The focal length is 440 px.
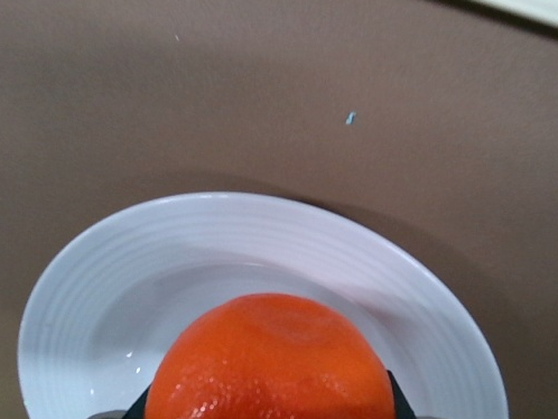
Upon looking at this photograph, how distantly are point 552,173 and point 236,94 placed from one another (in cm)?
12.5

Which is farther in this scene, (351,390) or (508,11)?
(508,11)

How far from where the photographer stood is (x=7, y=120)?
0.664 ft

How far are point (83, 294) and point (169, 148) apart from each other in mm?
74

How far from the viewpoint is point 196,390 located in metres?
0.11

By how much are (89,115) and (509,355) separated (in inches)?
8.36

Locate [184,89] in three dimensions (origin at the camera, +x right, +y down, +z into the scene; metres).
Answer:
(-0.038, -0.048, 0.180)

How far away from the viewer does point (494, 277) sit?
175 millimetres

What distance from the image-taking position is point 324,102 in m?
0.17

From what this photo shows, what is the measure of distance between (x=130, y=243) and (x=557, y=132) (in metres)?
0.17

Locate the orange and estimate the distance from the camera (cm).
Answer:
(268, 393), 10.5 cm

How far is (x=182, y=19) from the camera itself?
0.565ft

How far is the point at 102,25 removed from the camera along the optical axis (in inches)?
7.08

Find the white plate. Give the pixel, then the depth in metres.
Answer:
[245,244], 0.174 metres

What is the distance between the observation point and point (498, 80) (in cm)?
15.3

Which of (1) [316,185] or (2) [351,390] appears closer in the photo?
(2) [351,390]

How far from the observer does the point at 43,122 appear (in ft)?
0.65

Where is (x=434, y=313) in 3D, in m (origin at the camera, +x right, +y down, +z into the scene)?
(0.061, 0.040, 0.164)
